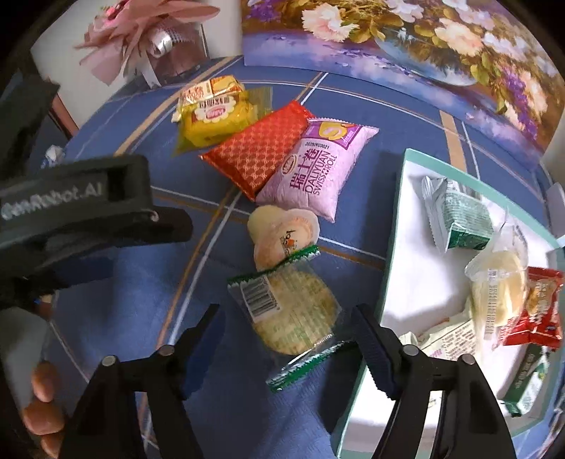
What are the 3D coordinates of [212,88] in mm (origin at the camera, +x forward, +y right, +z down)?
(206, -92, -200)

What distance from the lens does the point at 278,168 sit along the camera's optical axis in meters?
0.156

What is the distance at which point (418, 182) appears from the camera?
168 millimetres

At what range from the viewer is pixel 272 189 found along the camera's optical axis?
15.3 cm

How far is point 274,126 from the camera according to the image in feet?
0.576

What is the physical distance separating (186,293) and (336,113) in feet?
0.797

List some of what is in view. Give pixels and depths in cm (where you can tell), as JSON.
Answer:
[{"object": "clear green-edged round cracker pack", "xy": [291, 307]}, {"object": "pale jelly cup", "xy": [282, 231], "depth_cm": 12.4}, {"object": "purple swiss roll pack", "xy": [317, 169], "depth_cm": 13.9}, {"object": "yellow cake pack", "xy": [215, 118], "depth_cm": 17.3}, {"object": "pink bouquet", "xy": [141, 31]}, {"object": "flower painting", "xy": [405, 38]}]

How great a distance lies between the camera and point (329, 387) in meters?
0.119

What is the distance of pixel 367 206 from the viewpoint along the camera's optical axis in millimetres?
166

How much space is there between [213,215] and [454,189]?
0.662 ft

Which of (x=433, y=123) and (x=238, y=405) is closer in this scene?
(x=238, y=405)

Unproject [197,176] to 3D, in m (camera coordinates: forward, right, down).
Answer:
(0.190, -0.086, -0.070)

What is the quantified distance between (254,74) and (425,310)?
1.309 ft

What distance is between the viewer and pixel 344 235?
157 mm

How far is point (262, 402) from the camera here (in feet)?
0.384

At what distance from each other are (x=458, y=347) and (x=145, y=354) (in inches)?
9.09

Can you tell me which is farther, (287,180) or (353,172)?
(353,172)
